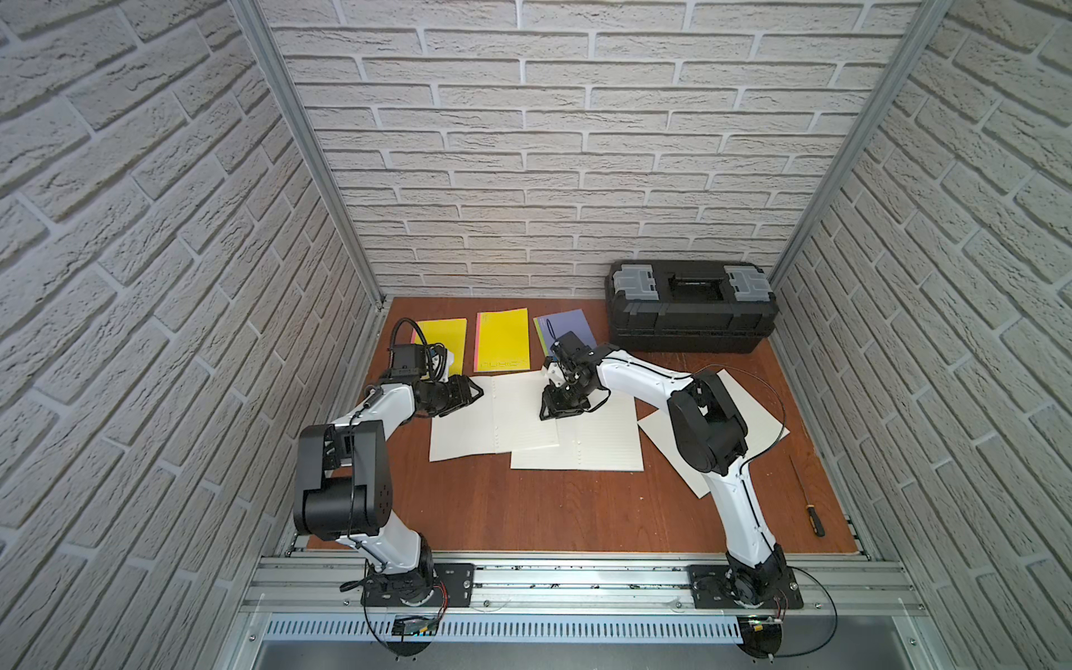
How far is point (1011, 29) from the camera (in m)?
0.592
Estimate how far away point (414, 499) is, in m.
0.860
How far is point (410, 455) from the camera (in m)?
0.922
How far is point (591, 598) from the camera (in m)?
0.750
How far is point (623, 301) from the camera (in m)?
0.994
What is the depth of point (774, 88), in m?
0.820
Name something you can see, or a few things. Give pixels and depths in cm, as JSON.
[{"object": "black plastic toolbox", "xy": [654, 306], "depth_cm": 98.7}, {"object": "aluminium base rail", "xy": [506, 585], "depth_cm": 77.2}, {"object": "white ventilation grille strip", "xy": [361, 629], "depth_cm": 71.3}, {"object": "black screwdriver", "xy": [814, 518], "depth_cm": 83.1}]
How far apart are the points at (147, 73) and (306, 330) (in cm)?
49.7
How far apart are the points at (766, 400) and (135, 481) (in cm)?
119.8
